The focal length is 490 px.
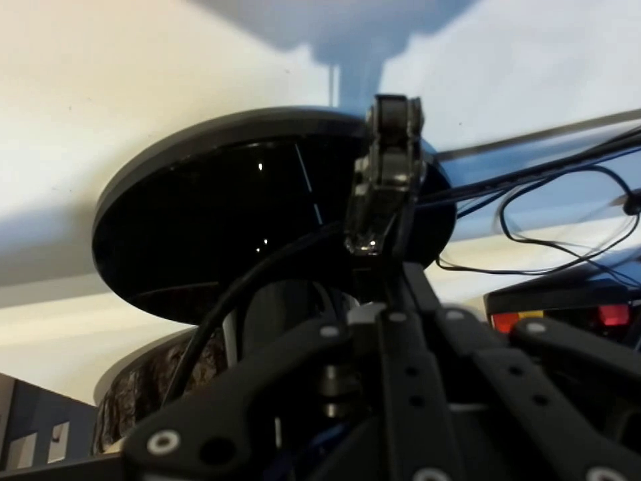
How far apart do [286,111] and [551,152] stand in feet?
0.506

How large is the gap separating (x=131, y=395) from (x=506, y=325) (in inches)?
11.94

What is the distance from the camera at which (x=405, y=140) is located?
0.130 m

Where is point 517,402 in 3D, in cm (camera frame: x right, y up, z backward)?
(3.5, -2.9, -8.9)

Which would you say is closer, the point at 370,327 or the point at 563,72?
the point at 370,327

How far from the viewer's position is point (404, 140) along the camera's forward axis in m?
0.130

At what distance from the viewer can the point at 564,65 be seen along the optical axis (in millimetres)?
225

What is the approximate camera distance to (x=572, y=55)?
0.221 meters

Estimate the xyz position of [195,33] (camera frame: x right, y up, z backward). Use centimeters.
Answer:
(-4.6, 7.7, -18.1)

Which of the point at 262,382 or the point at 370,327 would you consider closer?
the point at 262,382

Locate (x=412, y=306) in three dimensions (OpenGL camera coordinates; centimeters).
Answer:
(2.6, -1.8, -13.7)

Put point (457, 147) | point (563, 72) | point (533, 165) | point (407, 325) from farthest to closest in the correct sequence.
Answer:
1. point (533, 165)
2. point (457, 147)
3. point (563, 72)
4. point (407, 325)

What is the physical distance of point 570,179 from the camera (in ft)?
0.973

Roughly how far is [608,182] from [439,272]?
0.121m

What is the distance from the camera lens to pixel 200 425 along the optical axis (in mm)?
89

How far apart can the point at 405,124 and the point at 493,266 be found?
0.872 ft

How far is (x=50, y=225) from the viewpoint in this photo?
0.824ft

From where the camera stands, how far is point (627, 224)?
351mm

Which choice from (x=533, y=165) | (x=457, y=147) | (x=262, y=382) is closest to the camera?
(x=262, y=382)

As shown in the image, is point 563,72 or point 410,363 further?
point 563,72

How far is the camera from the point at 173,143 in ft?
0.705

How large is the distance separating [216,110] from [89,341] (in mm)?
233

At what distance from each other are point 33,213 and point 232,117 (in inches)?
4.56
